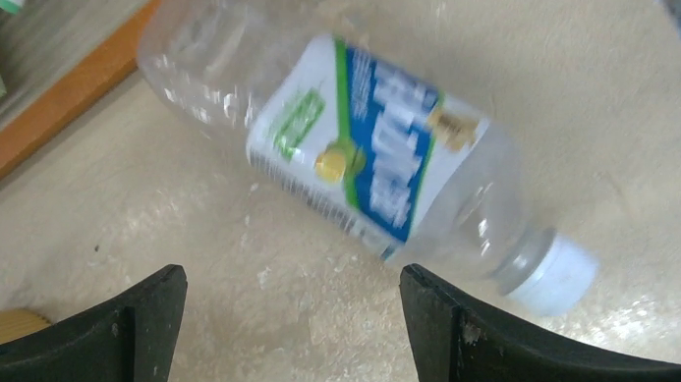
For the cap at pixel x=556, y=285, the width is 2.4cm.
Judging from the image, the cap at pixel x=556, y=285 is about 3.5cm long.
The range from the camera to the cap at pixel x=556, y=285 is 17.9cm.
